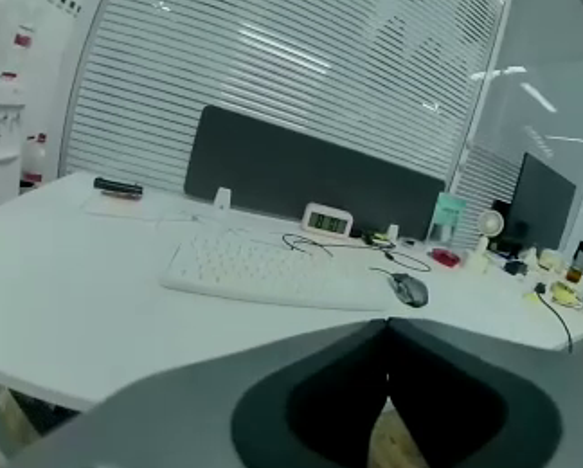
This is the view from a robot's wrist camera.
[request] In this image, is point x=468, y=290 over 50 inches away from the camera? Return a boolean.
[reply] False
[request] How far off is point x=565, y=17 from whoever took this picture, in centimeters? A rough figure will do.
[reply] 63
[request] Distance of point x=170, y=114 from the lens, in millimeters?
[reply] 686
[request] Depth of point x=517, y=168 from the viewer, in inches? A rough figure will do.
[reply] 36
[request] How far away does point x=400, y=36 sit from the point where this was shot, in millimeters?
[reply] 681
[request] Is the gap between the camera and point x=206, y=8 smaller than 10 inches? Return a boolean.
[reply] False
